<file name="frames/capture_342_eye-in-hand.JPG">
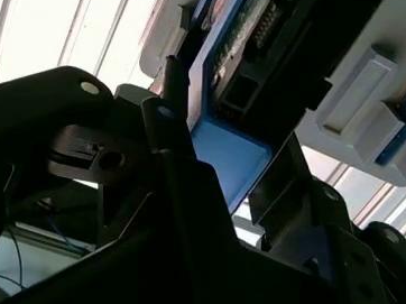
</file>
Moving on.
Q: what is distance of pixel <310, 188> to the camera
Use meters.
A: roughly 0.119 m
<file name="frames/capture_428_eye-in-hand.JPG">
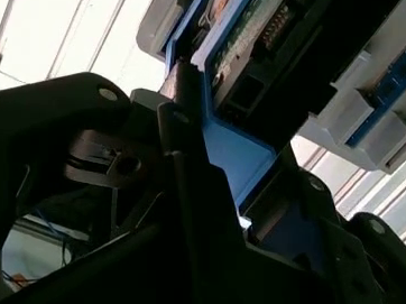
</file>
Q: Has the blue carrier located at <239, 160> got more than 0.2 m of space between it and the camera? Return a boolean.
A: false
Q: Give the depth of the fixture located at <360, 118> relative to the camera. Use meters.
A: roughly 0.292 m
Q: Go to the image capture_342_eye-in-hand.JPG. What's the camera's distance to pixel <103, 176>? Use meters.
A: roughly 0.106 m
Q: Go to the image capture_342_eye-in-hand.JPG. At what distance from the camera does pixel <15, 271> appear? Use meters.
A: roughly 1.319 m
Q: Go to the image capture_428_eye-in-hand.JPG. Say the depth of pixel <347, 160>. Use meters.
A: roughly 0.344 m
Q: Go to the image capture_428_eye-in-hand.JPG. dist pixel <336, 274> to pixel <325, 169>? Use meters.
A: roughly 0.272 m
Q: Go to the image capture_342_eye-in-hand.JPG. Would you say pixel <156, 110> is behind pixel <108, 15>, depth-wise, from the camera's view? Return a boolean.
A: false
